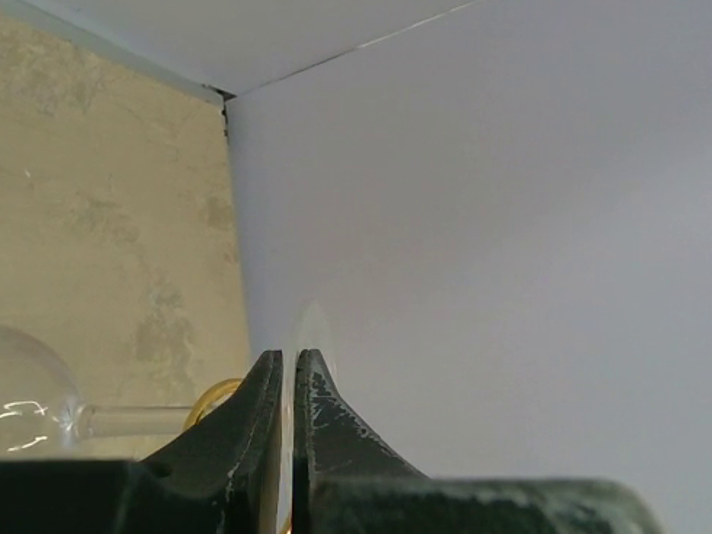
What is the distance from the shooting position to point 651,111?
573 millimetres

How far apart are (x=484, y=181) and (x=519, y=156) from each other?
45 millimetres

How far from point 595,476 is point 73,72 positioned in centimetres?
66.3

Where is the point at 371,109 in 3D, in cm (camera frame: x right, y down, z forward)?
(1.8, -19.4, 70.0)

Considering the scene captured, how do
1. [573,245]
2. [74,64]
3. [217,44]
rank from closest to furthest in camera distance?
1. [74,64]
2. [573,245]
3. [217,44]

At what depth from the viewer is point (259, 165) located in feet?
2.518

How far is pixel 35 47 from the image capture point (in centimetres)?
50.0

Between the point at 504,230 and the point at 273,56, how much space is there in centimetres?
35.4

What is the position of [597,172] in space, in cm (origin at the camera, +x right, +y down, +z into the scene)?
(24.8, -9.7, 59.3)

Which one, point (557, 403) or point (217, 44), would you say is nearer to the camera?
point (557, 403)

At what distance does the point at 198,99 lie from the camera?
70.6 cm

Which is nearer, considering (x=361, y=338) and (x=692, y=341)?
(x=692, y=341)

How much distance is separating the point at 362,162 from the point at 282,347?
0.259m

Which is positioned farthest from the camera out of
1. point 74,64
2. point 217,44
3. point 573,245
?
point 217,44

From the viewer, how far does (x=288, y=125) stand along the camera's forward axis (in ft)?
2.460

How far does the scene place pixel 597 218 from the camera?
23.33 inches

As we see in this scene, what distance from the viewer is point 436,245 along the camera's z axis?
66.3 cm

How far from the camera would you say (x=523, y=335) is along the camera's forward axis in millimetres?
621

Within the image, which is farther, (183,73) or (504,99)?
(183,73)

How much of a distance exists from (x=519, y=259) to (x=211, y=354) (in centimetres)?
36.0

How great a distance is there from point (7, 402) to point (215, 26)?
1.419 feet

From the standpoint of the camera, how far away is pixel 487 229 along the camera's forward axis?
63.9 cm

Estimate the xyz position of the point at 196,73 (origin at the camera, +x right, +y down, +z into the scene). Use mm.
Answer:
(-201, -244, 702)
